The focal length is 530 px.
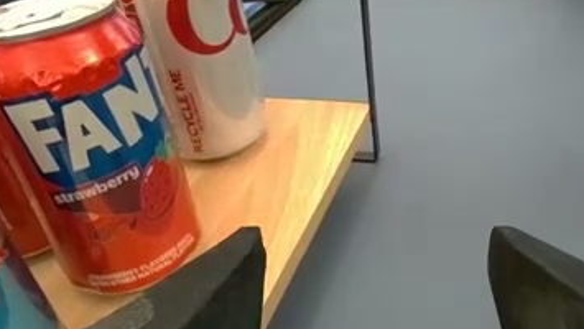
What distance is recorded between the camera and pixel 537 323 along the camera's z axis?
0.272 feet

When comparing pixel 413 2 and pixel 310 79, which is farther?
pixel 413 2

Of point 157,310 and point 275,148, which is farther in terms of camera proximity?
point 275,148

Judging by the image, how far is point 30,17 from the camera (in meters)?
0.201

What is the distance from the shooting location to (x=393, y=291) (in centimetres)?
28.5

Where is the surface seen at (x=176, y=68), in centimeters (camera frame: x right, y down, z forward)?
(-6.2, -5.2, 29.1)

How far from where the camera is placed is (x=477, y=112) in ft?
1.428

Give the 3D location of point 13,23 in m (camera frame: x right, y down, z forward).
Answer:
(-0.101, -0.051, 0.199)

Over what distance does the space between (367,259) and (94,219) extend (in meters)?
0.157

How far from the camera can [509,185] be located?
0.349 metres

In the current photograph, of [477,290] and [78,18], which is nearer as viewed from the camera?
[78,18]

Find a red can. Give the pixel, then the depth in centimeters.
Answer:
(91, 142), 20.4 centimeters

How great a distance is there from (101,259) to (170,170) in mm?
47

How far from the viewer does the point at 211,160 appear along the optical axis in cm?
33.3

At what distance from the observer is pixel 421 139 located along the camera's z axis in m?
0.414

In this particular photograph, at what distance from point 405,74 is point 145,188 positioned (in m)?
0.349

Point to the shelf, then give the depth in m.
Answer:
[273,173], 0.314 m

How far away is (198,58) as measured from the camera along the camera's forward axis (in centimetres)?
28.9

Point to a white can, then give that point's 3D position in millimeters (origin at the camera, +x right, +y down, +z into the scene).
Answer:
(191,46), at (-53, -62, 285)

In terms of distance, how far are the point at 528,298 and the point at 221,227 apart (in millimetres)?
203
